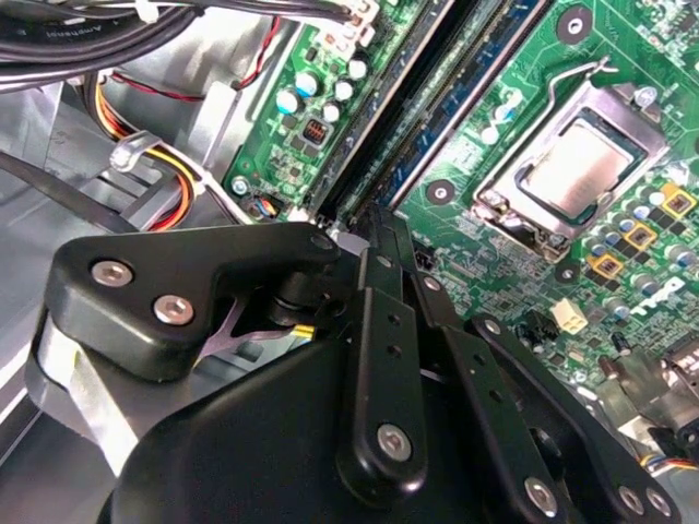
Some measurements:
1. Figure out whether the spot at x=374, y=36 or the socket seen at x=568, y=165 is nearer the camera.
spot at x=374, y=36
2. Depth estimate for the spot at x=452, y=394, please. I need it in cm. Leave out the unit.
9.0
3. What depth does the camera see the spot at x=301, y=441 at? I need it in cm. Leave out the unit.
6.7
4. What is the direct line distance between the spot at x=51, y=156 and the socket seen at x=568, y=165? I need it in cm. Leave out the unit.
19.1
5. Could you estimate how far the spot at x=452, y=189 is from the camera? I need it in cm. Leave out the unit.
18.2
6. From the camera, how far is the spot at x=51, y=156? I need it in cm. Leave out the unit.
14.9
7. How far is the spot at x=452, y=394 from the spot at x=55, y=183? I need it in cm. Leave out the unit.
11.8
